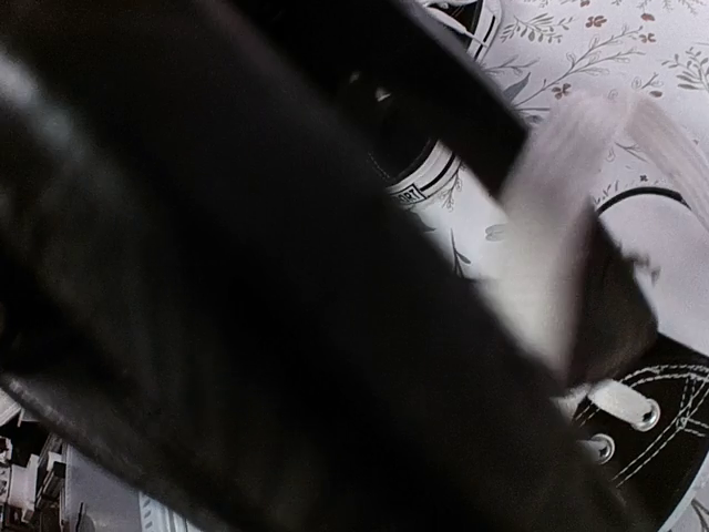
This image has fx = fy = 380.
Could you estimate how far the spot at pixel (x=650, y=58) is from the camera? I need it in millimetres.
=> Around 152 mm
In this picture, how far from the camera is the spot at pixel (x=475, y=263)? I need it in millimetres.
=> Around 180 mm
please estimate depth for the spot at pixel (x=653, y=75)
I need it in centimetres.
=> Around 14.8 cm
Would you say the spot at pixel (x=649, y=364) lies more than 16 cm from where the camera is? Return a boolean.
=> False
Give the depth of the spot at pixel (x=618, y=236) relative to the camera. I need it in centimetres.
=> Around 10.0 cm
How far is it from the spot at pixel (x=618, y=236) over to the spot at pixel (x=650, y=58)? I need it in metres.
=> Around 0.152 m
